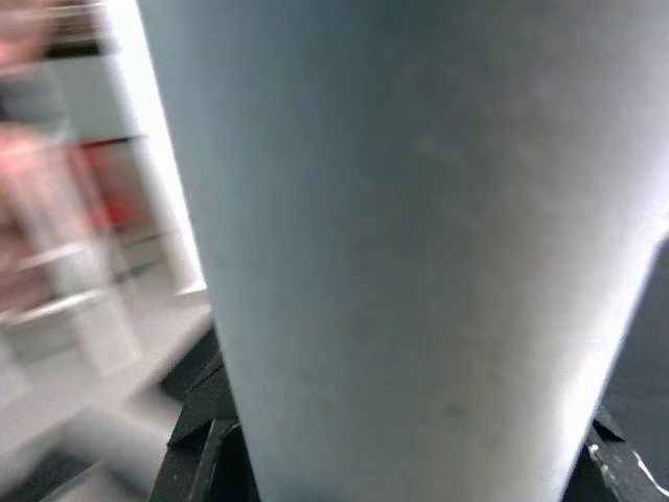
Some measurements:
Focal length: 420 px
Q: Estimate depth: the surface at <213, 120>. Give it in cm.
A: From the lens, the surface at <213, 120> is about 4.2 cm away.
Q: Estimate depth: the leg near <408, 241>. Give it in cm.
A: From the lens, the leg near <408, 241> is about 4.1 cm away.
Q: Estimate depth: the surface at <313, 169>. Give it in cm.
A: From the lens, the surface at <313, 169> is about 4.0 cm away.
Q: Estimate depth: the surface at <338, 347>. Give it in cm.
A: From the lens, the surface at <338, 347> is about 4.8 cm away.
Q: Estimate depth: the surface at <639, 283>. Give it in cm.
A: From the lens, the surface at <639, 283> is about 5.2 cm away.
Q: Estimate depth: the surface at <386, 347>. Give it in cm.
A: From the lens, the surface at <386, 347> is about 4.7 cm away.
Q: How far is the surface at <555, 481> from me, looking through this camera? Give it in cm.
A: The distance between the camera and the surface at <555, 481> comes out to 6.0 cm.
